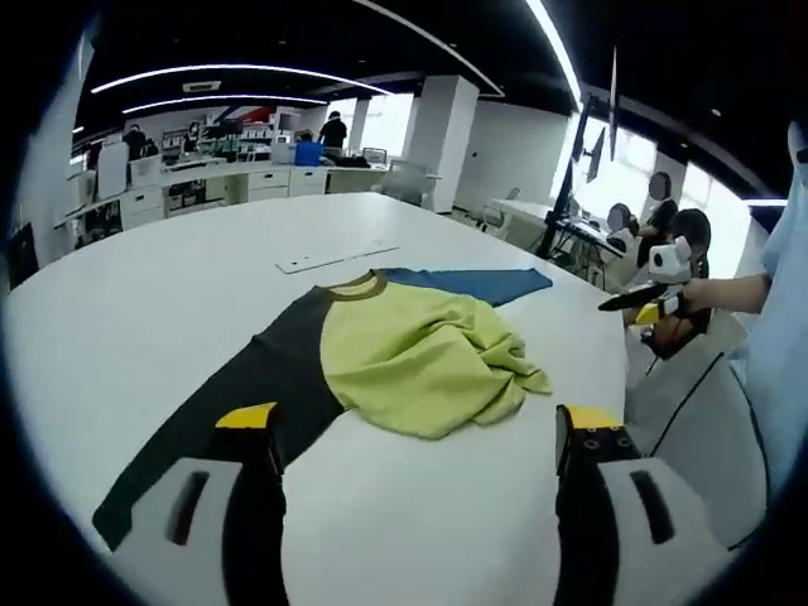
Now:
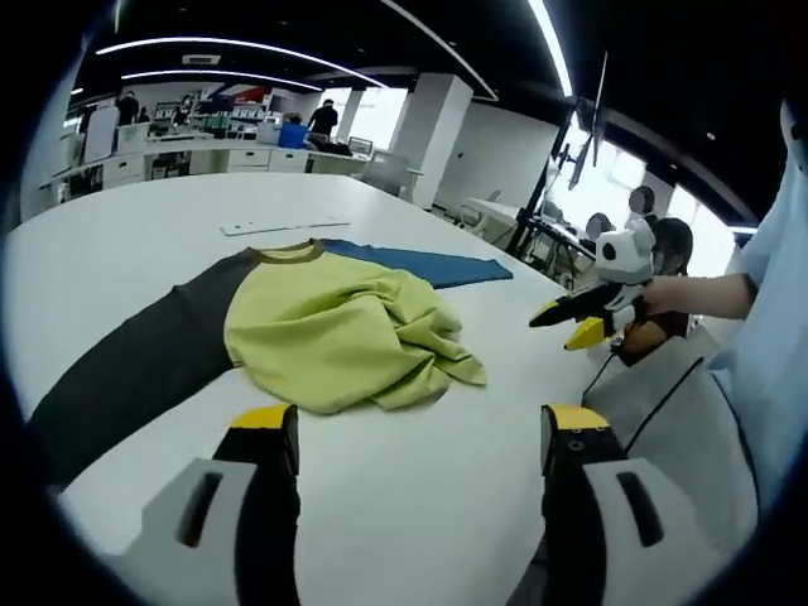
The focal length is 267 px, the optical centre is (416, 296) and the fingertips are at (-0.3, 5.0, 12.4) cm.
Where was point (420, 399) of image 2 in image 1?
[507, 413]
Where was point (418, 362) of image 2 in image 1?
[504, 383]
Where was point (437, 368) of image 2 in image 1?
[515, 384]
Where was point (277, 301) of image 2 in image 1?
[364, 341]
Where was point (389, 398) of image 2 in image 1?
[485, 416]
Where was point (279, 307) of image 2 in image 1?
[369, 347]
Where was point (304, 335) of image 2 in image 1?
[401, 372]
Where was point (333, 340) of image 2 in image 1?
[430, 373]
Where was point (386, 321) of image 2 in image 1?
[472, 350]
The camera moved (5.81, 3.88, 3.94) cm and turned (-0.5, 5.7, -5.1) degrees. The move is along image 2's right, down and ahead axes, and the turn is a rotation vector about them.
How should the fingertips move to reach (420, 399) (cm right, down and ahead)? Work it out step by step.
Same point in image 1: (507, 413)
Lens distortion: too large to triangulate
Depth by eye ≈ 23.7 cm
Right of the camera ≈ 0.4 cm
Down from the camera ≈ 9.6 cm
From the fingertips = (right, down, depth) - fingertips = (0.4, 9.6, 23.7) - (-0.3, 5.0, 12.4) = (0.7, 4.6, 11.3) cm
Would closing now pinch that exact spot? no
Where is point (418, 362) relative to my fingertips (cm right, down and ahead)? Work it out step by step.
Same point in image 1: (504, 383)
Lens distortion: too large to triangulate
Depth by eye ≈ 23.5 cm
Right of the camera = (x - centre x) · depth / focal length = (418 - 416) · 23.5 / 267 = 0.2 cm
Down from the camera = (y - centre y) · depth / focal length = (362 - 296) · 23.5 / 267 = 5.8 cm
From the fingertips = (right, down, depth) - fingertips = (0.2, 5.8, 23.5) - (-0.3, 5.0, 12.4) = (0.5, 0.8, 11.1) cm
Would closing now pinch that exact spot? no
